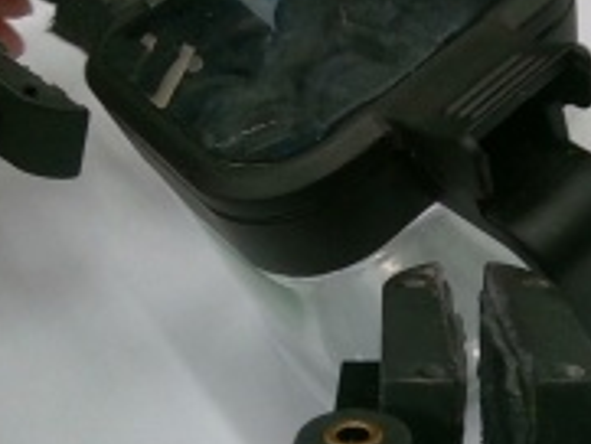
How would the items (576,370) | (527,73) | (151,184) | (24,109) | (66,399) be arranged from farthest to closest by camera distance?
1. (151,184)
2. (66,399)
3. (24,109)
4. (527,73)
5. (576,370)

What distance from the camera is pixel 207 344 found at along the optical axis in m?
0.201

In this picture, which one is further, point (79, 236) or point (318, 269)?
point (79, 236)

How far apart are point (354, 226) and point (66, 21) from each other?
0.483 feet

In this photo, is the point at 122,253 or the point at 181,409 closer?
the point at 181,409

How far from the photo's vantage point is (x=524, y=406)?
68 millimetres

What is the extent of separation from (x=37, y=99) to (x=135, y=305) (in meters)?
0.076

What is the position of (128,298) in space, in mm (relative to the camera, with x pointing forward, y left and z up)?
(225, 49, -24)

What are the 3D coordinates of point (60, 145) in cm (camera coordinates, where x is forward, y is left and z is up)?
(16.9, 5.1, 1.6)

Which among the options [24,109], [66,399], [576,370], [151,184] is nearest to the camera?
[576,370]

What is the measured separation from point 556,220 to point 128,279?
0.160 m

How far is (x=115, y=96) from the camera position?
0.448 feet

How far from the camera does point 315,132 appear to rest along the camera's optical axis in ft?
0.356

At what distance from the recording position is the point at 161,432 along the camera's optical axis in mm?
188

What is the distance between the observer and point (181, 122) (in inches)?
4.86

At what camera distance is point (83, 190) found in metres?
0.269

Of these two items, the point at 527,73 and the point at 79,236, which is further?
the point at 79,236

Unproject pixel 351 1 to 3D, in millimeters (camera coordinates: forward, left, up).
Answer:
(126, -10, 38)

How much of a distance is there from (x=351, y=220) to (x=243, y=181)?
0.055 feet

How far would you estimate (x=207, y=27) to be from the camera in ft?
0.450

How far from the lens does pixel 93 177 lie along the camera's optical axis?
0.271 metres

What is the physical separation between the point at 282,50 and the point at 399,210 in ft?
0.132

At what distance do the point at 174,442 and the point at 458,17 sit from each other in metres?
0.127
